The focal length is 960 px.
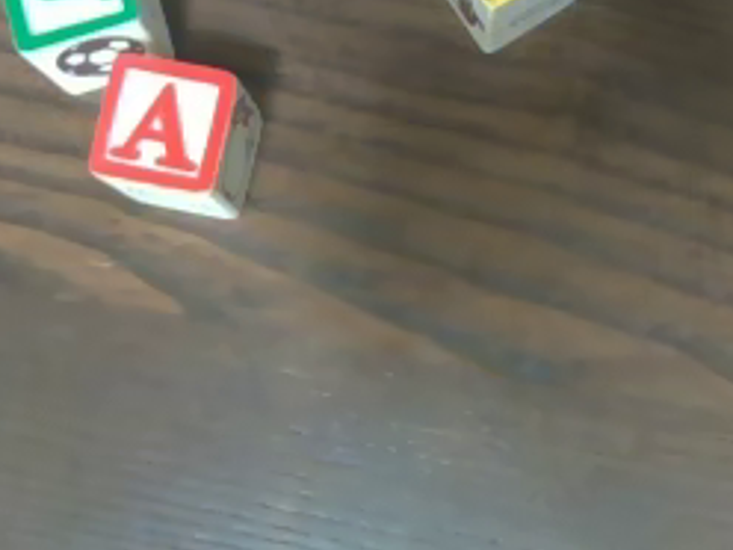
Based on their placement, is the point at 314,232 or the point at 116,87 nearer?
the point at 116,87

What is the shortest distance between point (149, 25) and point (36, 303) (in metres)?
0.078

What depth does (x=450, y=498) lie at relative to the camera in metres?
0.243

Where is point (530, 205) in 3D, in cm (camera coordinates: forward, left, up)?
(25.0, -4.3, 1.8)

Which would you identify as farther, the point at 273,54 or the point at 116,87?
the point at 273,54

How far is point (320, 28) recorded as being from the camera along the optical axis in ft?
0.862

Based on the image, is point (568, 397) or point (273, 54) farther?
point (273, 54)

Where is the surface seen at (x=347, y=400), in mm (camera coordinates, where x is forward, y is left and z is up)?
(249, 4, -33)

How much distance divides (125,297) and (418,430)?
0.276ft

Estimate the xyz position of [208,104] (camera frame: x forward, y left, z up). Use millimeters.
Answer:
(230, 36, 39)

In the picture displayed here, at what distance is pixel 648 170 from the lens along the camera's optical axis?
248mm

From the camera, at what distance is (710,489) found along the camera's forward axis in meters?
0.236

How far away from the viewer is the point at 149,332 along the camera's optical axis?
257 millimetres

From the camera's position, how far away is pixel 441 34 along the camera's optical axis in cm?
25.9

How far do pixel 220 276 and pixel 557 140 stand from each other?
0.095 m

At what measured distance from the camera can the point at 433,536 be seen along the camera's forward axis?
0.242 metres

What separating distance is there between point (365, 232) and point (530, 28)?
70 mm

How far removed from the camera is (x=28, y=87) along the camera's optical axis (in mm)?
269

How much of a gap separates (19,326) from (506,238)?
0.426 feet

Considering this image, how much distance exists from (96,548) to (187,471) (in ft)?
0.100

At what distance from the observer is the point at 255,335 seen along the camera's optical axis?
25.4 cm
